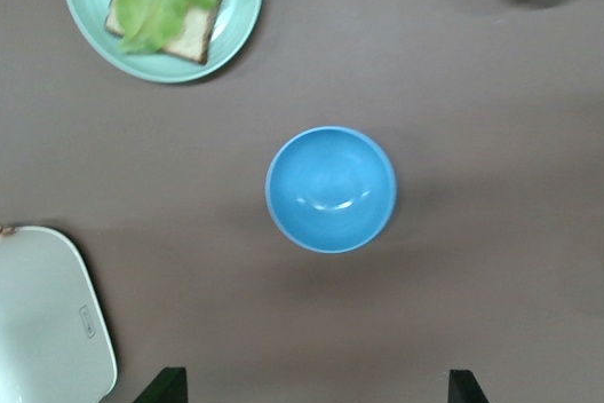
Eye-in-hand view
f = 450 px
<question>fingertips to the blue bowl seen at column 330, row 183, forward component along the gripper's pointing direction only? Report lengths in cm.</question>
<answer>35.2 cm</answer>
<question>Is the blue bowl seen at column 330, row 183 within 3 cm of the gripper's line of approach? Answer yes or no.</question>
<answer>no</answer>
